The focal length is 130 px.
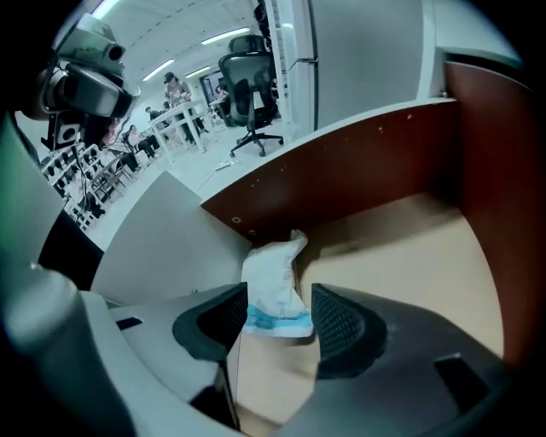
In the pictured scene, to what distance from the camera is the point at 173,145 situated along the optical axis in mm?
2179

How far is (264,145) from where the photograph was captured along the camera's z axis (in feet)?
4.93

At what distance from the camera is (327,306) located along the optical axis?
0.07 m

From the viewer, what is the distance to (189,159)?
170.1cm

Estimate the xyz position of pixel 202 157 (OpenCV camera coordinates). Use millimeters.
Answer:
(-1024, -896, 1641)

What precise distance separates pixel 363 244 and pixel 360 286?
0.171 feet

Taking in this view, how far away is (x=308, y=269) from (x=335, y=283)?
0.140 feet

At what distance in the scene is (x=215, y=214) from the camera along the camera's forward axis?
18.9 centimetres

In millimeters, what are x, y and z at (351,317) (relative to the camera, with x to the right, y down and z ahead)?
(40, 49, 49)

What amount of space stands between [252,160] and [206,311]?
149.4cm

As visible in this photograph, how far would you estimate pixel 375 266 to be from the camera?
123mm

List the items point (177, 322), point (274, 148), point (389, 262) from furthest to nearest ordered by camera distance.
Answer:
point (274, 148) → point (389, 262) → point (177, 322)

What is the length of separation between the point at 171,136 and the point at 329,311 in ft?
11.23

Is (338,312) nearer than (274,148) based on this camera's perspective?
Yes

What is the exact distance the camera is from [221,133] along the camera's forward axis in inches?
85.17

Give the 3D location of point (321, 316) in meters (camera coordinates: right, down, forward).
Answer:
(0.034, 0.069, 0.075)

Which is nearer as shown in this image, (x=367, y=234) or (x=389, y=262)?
(x=389, y=262)

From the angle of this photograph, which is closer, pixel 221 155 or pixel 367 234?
pixel 367 234

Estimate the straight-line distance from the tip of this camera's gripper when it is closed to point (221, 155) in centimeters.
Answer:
183.5

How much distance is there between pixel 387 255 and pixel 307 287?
11.0cm

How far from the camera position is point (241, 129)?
209.6 centimetres

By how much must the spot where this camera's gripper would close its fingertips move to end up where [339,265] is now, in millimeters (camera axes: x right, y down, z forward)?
(92, 7, 43)

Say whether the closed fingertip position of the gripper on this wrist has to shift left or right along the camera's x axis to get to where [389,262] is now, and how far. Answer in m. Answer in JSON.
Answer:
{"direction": "right", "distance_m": 0.143}

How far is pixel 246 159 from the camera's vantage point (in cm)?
139.1

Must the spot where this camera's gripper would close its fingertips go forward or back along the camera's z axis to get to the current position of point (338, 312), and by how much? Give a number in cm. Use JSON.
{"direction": "back", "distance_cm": 4.8}

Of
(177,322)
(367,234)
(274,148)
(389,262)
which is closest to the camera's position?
(177,322)

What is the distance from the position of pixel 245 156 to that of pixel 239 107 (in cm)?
54.5
